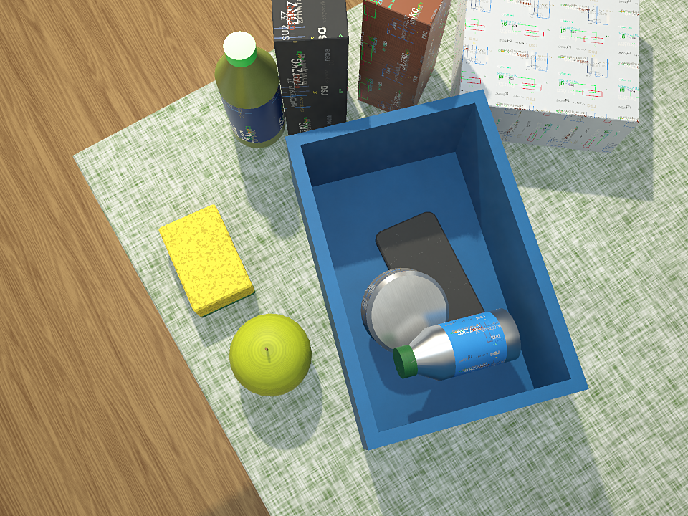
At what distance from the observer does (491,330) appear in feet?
2.132

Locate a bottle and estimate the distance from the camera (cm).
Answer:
(460, 347), 63.9 cm

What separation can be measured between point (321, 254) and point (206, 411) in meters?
0.889

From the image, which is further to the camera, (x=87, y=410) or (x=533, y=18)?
(x=87, y=410)

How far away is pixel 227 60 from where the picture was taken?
0.649 metres

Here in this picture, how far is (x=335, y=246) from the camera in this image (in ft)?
2.473

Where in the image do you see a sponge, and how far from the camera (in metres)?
(206, 261), 0.712 metres

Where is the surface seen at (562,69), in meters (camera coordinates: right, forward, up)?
(0.231, 0.727, 0.199)

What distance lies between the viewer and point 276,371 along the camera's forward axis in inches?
25.64

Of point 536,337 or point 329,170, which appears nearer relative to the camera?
point 536,337

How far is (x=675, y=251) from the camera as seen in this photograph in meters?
0.760

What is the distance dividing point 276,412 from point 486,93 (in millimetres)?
397

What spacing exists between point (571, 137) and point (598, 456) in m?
0.341

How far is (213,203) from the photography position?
30.26 inches

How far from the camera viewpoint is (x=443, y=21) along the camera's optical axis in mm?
695

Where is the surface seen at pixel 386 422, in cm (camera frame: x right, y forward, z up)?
(4.4, 70.6, -16.9)

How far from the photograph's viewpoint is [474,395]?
0.714m

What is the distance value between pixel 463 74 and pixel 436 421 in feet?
1.186

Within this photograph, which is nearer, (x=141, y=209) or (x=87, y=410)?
(x=141, y=209)
